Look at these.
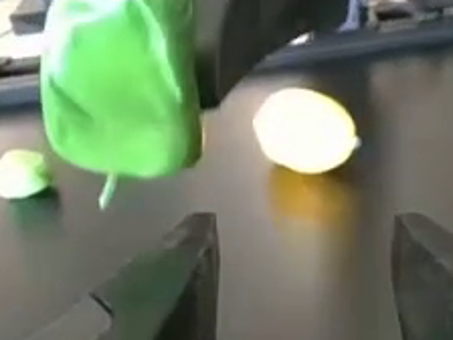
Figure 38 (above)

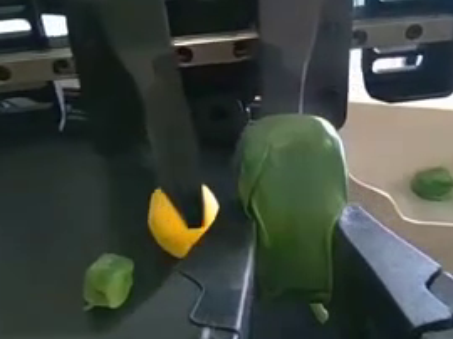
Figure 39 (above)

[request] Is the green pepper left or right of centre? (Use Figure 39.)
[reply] left
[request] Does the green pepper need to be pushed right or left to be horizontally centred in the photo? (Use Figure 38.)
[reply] right
